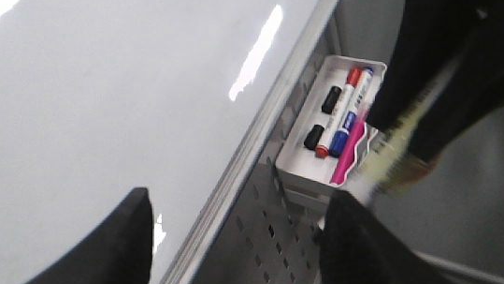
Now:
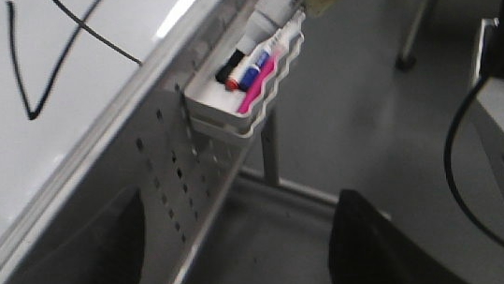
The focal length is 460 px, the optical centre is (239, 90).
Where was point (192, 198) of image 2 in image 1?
[292, 272]
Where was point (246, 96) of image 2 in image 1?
[338, 162]
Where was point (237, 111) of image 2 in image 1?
[332, 180]
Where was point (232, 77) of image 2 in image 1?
[321, 143]
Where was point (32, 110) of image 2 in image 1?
hidden
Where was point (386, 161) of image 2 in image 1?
[497, 209]
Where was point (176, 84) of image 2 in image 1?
[267, 157]
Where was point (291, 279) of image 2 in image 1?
out of view
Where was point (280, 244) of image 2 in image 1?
out of view
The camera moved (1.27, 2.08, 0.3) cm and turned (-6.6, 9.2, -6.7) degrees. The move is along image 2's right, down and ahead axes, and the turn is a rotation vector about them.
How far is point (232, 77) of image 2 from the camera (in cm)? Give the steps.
In image 1: (321, 143)
Lens distortion: small
Corrected for the turn = (321, 143) rotated by (6.6, -9.2, 6.7) degrees = (243, 94)
Parallax in y = 94 - 77 = 17 px
Pixels from centre = 94 - 90 = 4 px
Depth = (focal length · move down - pixels from centre · move ahead) / parallax = (460 · 2.08 - 4 · 0.3) / 17 = (956.8 - 1.2) / 17 = 955.6 / 17 = 56.2 cm
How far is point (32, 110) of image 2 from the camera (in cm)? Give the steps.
In image 1: hidden, so can't triangulate
Estimated depth ≈ 30.6 cm
